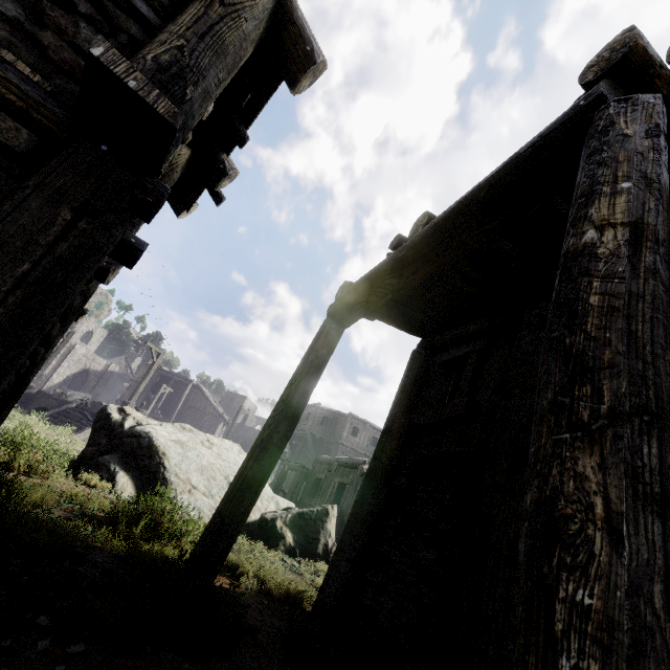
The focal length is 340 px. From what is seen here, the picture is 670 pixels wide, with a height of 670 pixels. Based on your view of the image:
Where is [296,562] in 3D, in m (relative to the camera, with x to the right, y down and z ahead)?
(-0.94, 5.59, 8.22)

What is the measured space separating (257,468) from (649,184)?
498cm

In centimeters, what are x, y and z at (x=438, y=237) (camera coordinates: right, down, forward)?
(114, -109, 372)

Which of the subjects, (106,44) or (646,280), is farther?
(106,44)

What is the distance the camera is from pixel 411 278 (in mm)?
4355

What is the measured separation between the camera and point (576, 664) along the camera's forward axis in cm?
82

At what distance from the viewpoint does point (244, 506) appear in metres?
4.66

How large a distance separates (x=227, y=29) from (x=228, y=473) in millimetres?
10206

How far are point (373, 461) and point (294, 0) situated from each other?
6325 millimetres

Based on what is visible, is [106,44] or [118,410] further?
[118,410]

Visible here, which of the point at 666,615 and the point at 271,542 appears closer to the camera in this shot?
the point at 666,615

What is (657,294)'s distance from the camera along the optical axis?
4.35 ft

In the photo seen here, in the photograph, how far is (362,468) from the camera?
44.2 feet

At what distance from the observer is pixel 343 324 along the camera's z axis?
19.4 ft

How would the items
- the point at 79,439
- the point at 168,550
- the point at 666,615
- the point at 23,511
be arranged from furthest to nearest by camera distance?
the point at 79,439 → the point at 168,550 → the point at 23,511 → the point at 666,615

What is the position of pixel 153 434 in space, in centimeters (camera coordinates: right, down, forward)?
(-485, 267, 894)

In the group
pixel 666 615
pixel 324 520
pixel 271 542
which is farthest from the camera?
pixel 324 520

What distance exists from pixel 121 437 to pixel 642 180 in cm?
1076

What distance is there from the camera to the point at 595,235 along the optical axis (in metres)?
1.58

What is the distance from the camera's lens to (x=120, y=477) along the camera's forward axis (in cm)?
800

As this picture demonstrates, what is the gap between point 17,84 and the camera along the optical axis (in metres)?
1.97

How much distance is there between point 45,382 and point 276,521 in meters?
42.6

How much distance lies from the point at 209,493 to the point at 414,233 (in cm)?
850
